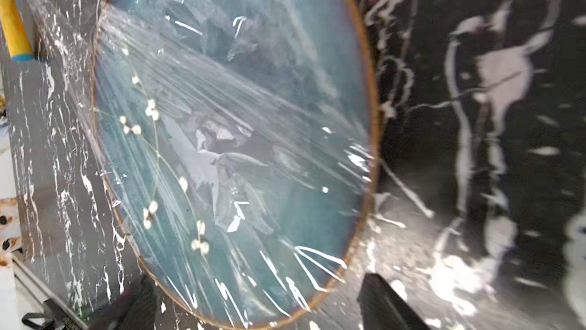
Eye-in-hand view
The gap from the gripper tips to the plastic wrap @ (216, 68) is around 11 centimetres.
